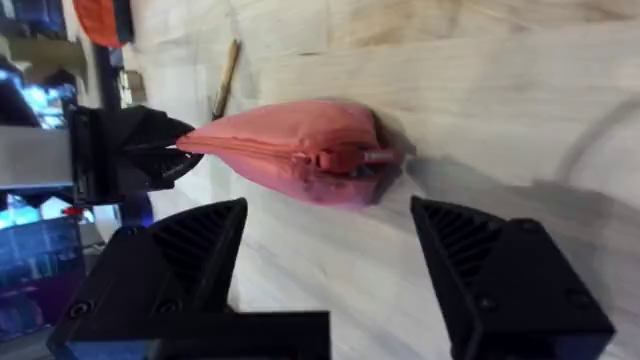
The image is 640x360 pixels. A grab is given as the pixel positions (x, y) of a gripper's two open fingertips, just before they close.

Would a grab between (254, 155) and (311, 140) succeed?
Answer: No

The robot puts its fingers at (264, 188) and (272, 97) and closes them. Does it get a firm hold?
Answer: Yes

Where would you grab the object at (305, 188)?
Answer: [[267, 188], [273, 98]]

